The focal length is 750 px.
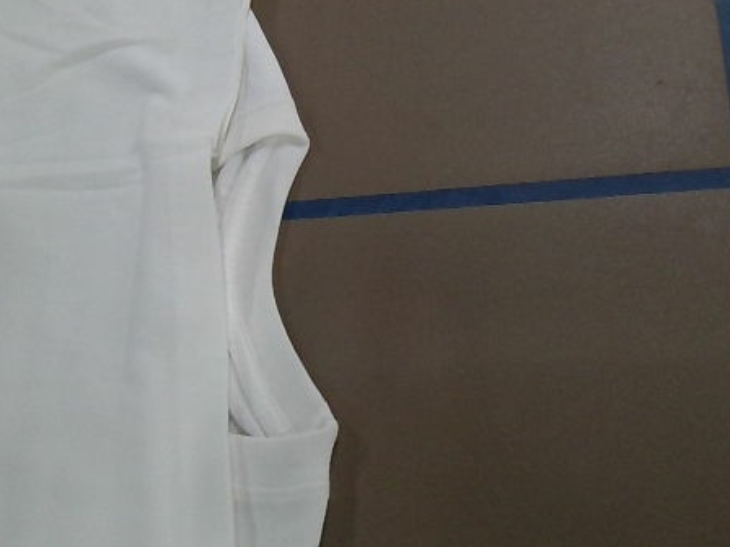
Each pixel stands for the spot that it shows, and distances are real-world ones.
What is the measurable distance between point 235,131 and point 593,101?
17.5 cm

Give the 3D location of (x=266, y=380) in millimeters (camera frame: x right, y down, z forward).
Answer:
(-43, 46, 326)

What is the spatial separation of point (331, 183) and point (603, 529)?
195 millimetres

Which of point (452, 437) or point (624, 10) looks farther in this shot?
point (624, 10)

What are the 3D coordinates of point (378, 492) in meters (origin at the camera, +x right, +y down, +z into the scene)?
(0.006, 0.087, 0.296)

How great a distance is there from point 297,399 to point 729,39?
0.253m

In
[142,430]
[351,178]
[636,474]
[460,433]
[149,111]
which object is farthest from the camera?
[149,111]

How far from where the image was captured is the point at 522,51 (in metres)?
0.365

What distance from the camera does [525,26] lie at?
371 millimetres

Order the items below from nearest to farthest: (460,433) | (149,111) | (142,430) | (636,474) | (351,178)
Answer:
(636,474)
(460,433)
(142,430)
(351,178)
(149,111)

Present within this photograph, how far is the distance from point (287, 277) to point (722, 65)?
218 mm

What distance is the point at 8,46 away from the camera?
45.2 centimetres

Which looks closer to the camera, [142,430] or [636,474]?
[636,474]

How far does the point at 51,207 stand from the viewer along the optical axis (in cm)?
39.3

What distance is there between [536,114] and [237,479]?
210 millimetres

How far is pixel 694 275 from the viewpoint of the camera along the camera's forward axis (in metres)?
0.301

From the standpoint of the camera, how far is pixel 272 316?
33.9cm

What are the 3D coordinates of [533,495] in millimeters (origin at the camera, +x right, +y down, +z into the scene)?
(64, 85, 282)

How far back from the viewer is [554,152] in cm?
33.9

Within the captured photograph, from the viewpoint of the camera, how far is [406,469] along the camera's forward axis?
0.976ft

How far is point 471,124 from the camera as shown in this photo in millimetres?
355

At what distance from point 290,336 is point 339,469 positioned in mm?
64
